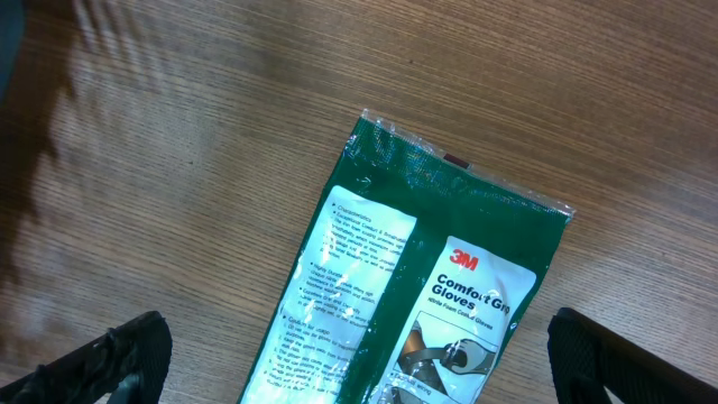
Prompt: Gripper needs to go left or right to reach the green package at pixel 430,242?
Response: Going by the photo, right.

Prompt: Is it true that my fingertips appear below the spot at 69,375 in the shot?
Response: No.

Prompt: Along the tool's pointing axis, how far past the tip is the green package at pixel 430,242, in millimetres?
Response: 107 millimetres or so.

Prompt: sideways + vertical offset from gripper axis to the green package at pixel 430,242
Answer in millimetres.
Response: Move the gripper 41 millimetres to the right and 40 millimetres down.

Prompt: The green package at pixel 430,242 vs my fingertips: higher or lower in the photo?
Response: In the photo, the green package at pixel 430,242 appears higher than the fingertips.

